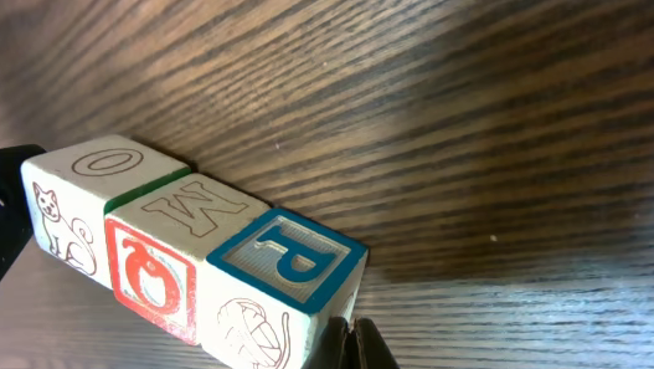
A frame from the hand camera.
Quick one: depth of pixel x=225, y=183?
12.3 centimeters
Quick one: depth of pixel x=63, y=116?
15.4 centimeters
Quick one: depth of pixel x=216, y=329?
10.0 centimeters
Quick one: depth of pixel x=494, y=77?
7.4 centimeters
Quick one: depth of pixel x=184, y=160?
12.9 centimeters
